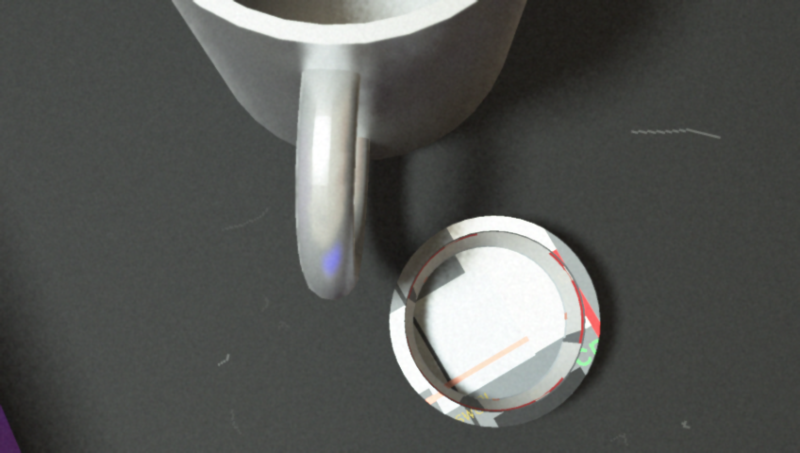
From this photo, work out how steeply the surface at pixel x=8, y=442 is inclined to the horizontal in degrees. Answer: 79°
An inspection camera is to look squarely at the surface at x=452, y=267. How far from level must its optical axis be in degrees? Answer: 90°
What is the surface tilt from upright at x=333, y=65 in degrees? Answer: 1°
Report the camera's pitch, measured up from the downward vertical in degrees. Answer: 6°
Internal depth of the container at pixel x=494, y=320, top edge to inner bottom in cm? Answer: 1.8 centimetres
